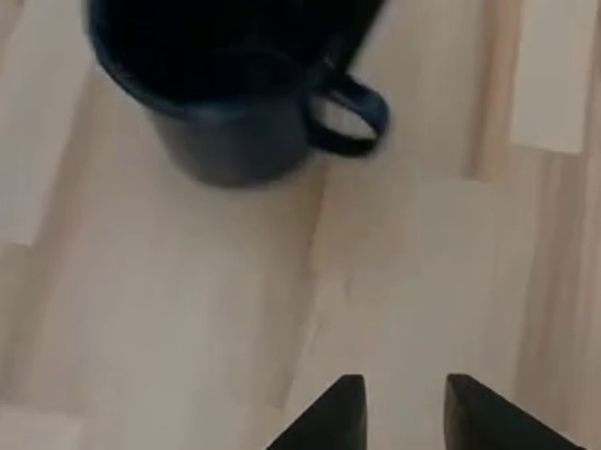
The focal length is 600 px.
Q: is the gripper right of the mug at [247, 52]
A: yep
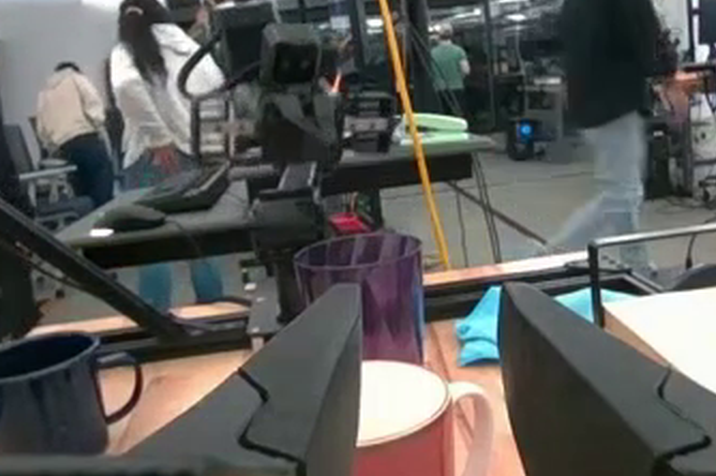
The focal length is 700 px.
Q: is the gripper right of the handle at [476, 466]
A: nope
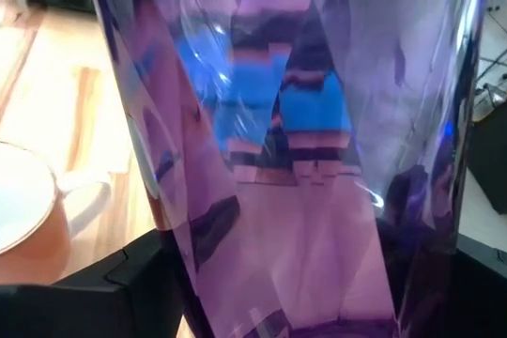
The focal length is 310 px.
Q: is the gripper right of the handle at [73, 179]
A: yep
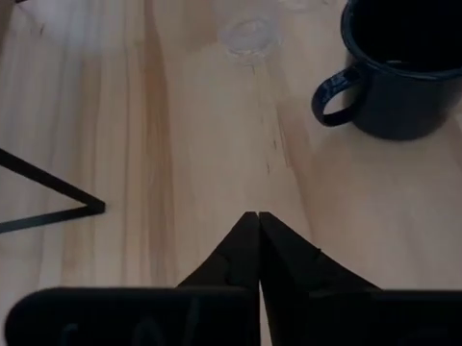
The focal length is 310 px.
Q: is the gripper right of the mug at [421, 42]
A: nope
